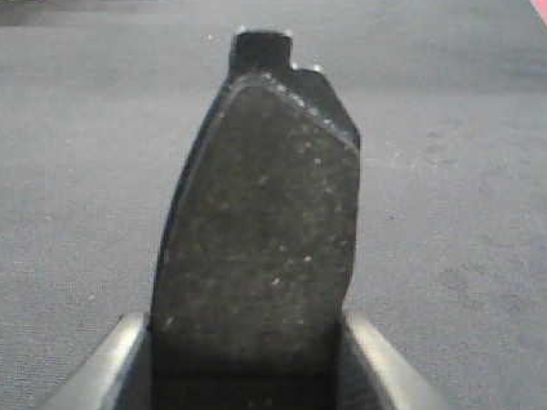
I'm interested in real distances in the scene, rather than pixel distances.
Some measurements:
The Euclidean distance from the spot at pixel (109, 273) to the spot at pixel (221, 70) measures 362 mm.
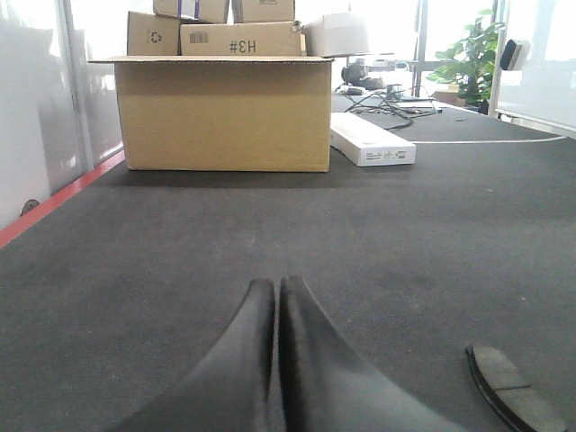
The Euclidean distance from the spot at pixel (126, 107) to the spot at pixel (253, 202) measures 379 mm.
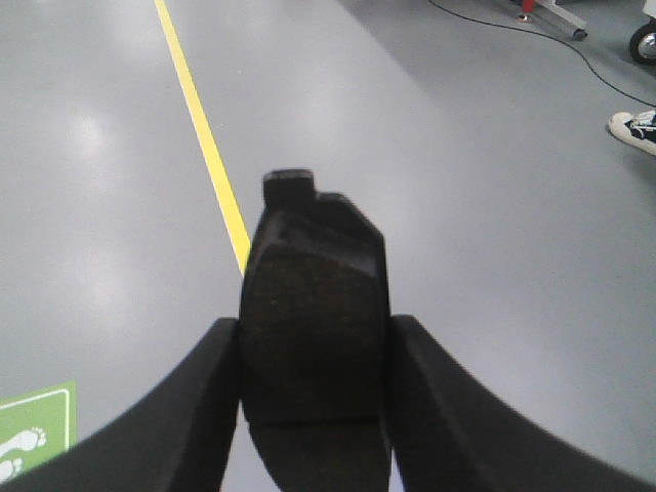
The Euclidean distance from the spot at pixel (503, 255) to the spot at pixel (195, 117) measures 1303 mm.
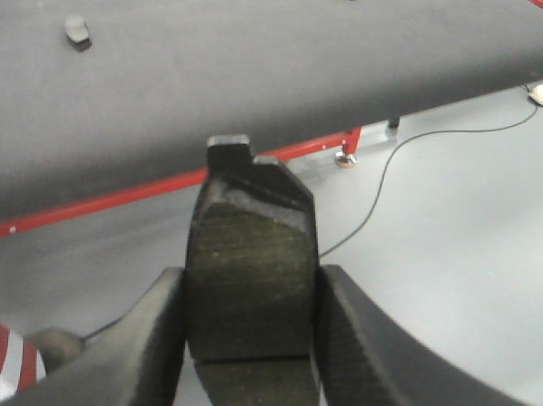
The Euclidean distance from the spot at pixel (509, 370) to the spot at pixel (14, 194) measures 1286 mm.
